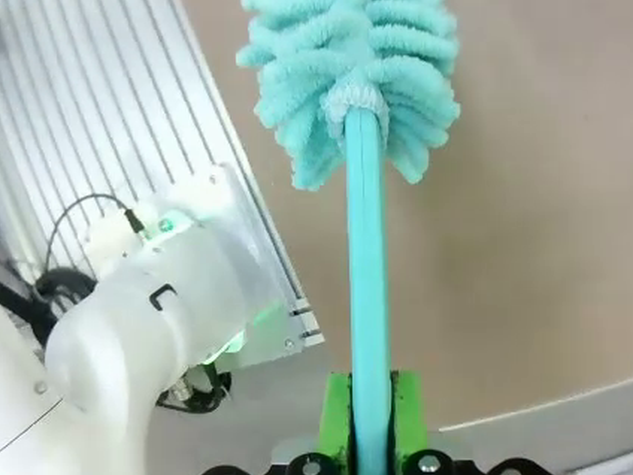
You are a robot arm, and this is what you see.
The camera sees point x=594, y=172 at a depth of 369 millimeters.
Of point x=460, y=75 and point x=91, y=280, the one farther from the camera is point x=91, y=280.
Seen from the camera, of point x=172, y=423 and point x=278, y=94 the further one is point x=172, y=423.
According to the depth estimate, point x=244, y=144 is 442 millimeters from the camera.
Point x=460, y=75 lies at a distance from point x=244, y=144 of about 183 millimeters.
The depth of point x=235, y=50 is 419 millimeters.
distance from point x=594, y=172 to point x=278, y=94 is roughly 311 millimeters
